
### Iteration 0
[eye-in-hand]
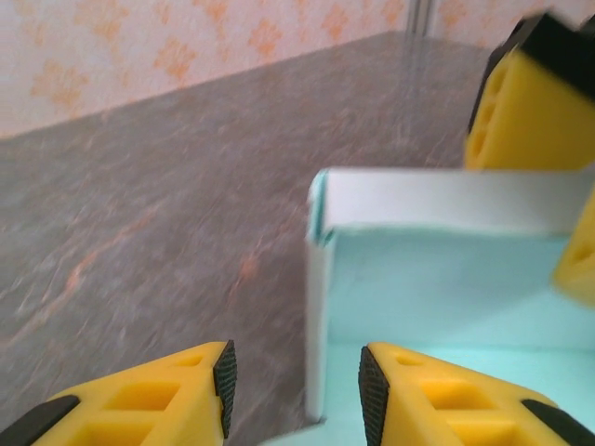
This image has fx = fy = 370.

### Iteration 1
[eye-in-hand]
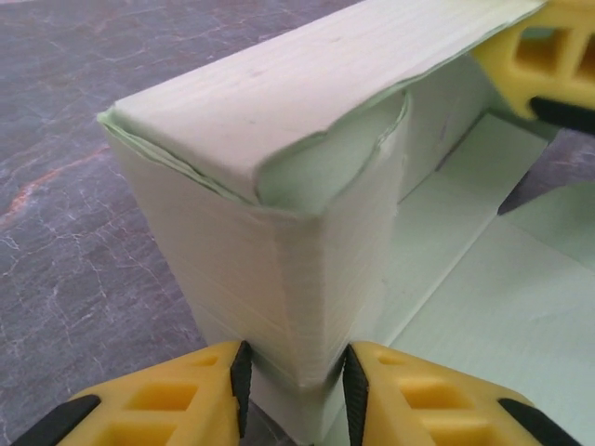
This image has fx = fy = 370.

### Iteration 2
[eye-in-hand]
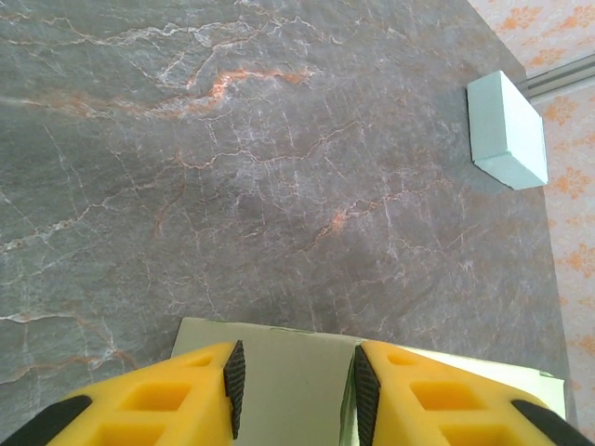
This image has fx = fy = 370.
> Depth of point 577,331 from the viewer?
60.7 cm.
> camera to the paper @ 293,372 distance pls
11.1 cm.
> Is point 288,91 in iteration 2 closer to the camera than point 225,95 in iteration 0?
Yes.
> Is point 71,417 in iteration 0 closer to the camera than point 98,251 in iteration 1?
Yes.
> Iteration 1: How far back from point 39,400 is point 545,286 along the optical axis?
3.0 cm.
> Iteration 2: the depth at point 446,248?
35.4 cm.
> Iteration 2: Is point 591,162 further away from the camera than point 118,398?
Yes.
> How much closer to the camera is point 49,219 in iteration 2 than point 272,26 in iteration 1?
18.4 cm.
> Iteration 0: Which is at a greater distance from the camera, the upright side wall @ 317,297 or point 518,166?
Point 518,166.
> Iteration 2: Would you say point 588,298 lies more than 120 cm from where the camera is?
No.
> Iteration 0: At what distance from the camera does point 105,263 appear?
24.5 cm.
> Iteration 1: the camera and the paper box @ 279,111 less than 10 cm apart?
Yes.
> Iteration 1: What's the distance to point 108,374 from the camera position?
12.8 cm.
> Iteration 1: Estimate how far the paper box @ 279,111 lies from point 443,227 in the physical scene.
13.8 cm.
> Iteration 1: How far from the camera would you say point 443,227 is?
17.4 cm.
